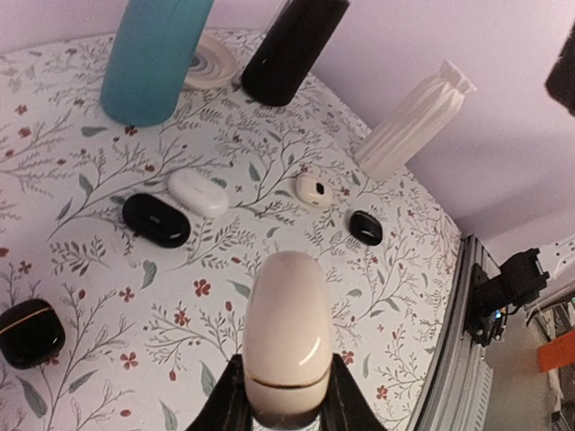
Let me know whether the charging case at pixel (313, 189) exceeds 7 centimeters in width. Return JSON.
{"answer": false}
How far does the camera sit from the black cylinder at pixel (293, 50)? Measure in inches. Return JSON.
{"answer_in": 16.3}
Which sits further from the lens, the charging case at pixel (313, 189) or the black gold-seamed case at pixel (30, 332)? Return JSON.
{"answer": "charging case"}
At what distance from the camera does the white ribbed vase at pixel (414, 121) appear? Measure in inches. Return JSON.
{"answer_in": 17.2}
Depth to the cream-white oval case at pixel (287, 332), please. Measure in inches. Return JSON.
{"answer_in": 2.5}
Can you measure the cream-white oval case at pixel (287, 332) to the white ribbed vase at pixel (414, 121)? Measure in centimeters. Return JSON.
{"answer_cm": 45.5}
